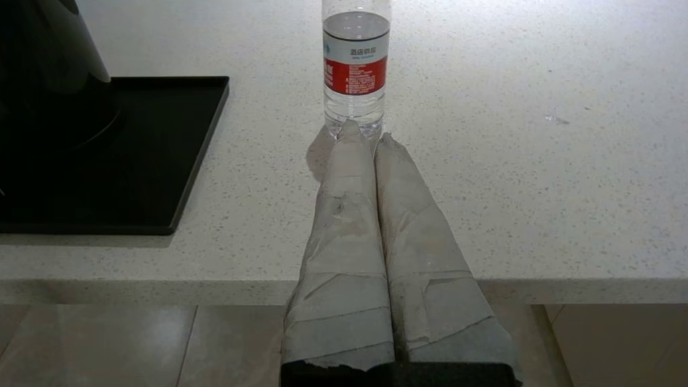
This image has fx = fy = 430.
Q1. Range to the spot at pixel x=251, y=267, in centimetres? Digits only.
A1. 35.7

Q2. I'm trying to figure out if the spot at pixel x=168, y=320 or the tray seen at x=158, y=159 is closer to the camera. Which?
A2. tray seen at x=158, y=159

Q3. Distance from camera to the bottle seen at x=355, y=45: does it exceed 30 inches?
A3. No.

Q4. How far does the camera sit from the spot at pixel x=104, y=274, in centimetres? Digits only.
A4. 35.4

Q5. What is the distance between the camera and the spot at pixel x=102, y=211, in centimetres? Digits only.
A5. 39.5

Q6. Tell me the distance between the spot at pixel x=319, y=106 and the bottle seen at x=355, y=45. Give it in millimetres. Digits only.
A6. 136

